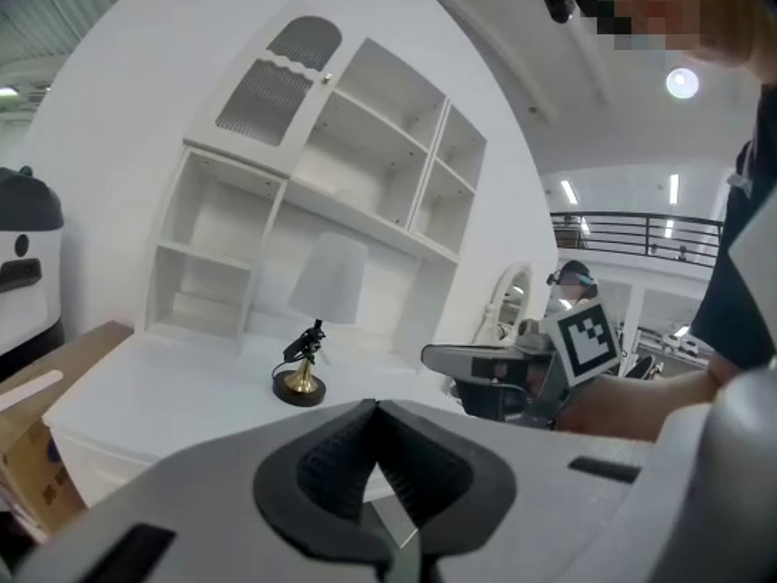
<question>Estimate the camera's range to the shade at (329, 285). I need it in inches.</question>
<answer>16.2 inches.</answer>
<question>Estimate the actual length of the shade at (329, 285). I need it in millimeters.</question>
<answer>167 millimeters.</answer>
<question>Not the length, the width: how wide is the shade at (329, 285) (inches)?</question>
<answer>4.7 inches.</answer>
